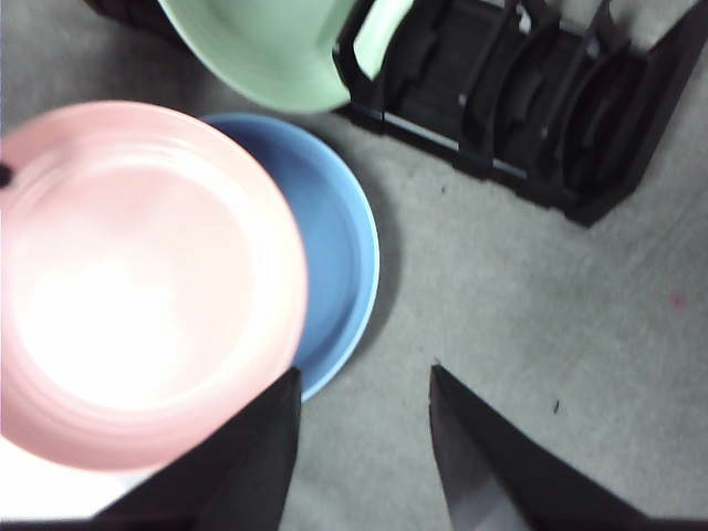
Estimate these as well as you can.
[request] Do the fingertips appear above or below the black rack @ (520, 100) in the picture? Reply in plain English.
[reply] In the picture, the fingertips are below the black rack @ (520, 100).
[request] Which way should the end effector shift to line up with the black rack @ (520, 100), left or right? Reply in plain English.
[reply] Right!
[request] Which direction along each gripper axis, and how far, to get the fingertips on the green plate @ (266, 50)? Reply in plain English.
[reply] Go 0.058 metres left, 0.083 metres up and 0.222 metres forward.
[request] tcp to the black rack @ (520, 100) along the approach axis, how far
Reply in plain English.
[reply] It's 0.240 metres.
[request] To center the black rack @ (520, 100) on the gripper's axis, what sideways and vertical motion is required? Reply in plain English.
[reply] The sideways and vertical offset from the gripper's axis to the black rack @ (520, 100) is 0.103 metres right and 0.054 metres up.
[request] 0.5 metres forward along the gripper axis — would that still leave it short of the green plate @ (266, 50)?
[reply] no
